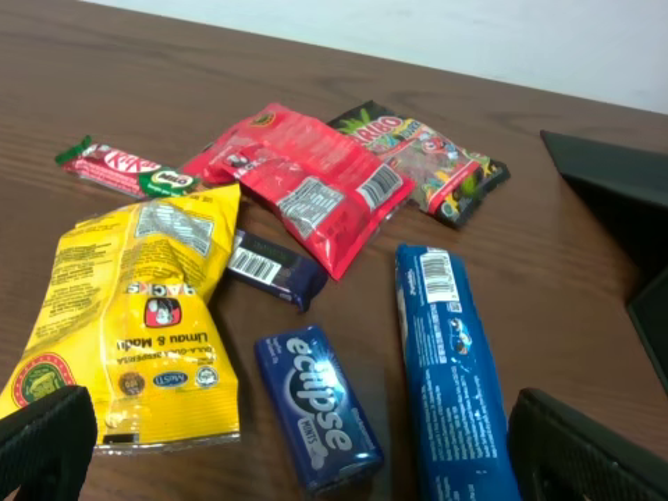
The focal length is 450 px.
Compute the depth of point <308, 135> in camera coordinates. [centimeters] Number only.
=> 34.2
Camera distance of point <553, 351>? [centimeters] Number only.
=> 29.7
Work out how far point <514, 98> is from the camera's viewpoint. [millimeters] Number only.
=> 561
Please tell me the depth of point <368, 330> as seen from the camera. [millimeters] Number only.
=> 280
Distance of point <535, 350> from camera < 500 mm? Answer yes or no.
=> Yes
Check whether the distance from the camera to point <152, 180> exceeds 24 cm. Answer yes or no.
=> Yes
